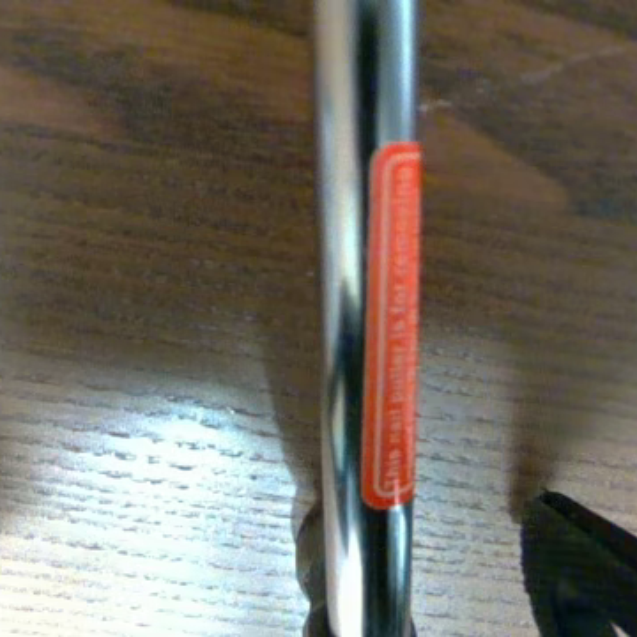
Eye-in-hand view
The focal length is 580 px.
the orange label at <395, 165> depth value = 57 mm.
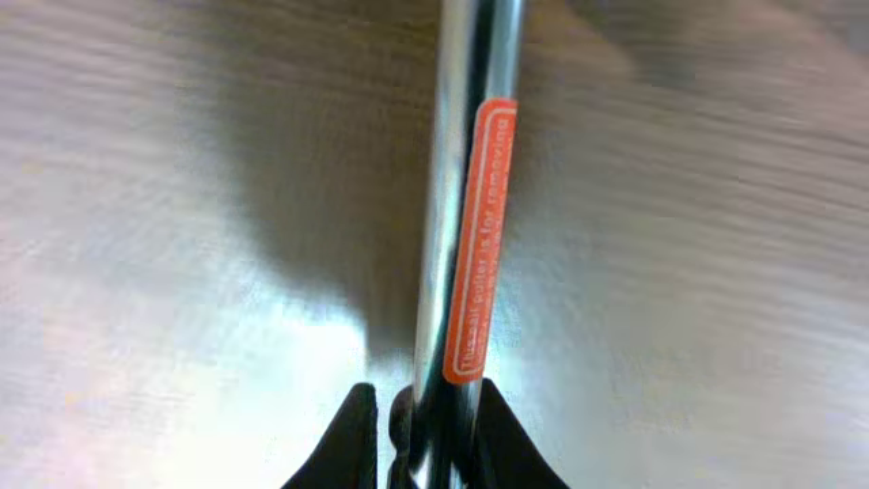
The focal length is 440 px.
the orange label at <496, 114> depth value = 64 mm.
